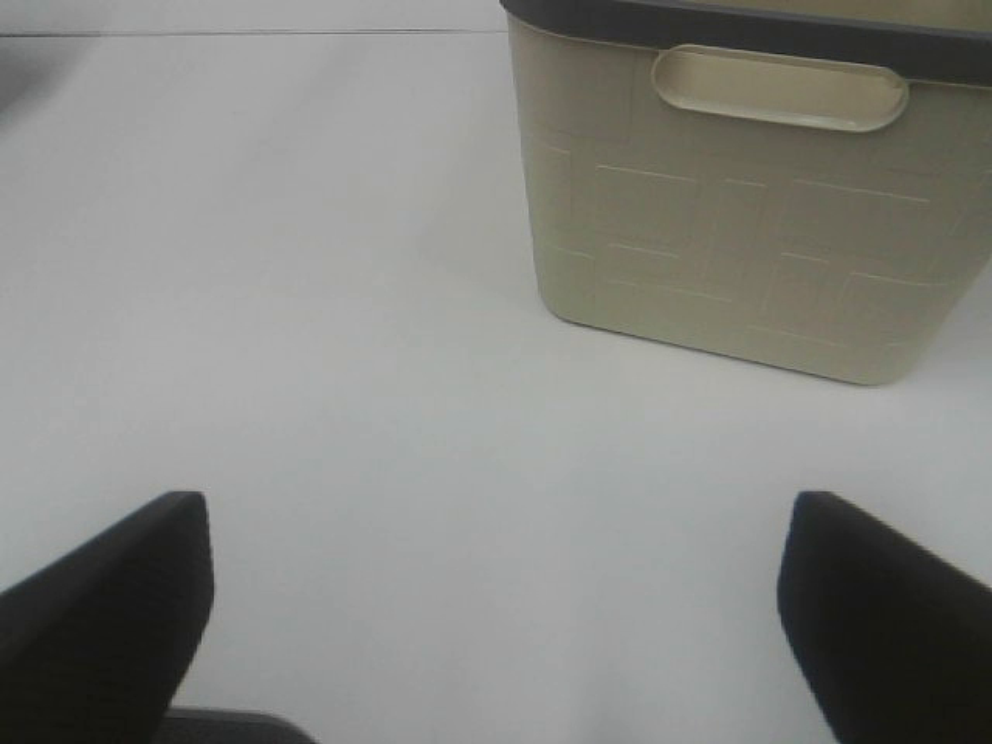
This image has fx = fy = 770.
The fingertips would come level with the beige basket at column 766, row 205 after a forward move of 239 mm.
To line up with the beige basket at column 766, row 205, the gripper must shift right.
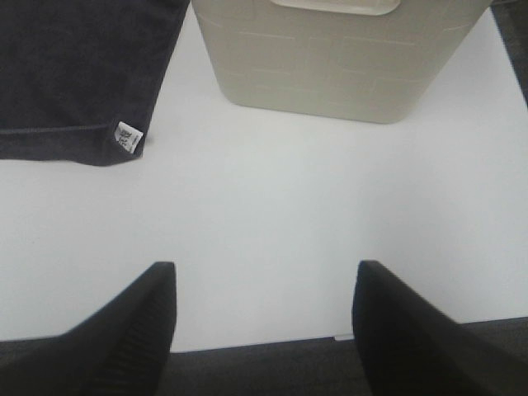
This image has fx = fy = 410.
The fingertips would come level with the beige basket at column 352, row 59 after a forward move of 255 mm.
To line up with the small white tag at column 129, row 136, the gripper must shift left.
